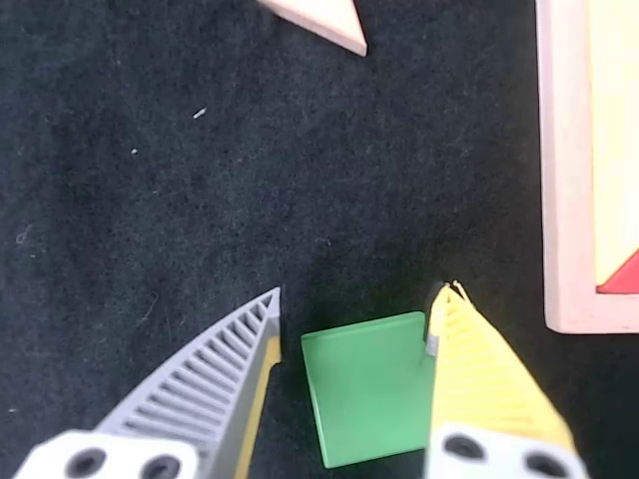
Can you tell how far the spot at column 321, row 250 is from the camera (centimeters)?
13.0 centimeters

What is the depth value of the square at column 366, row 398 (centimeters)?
12.0 centimeters

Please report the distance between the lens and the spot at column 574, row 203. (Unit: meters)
0.124 meters

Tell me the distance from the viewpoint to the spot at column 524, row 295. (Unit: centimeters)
12.8 centimeters

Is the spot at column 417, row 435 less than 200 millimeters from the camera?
Yes

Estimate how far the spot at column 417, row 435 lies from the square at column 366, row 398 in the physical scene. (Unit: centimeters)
1.6 centimeters

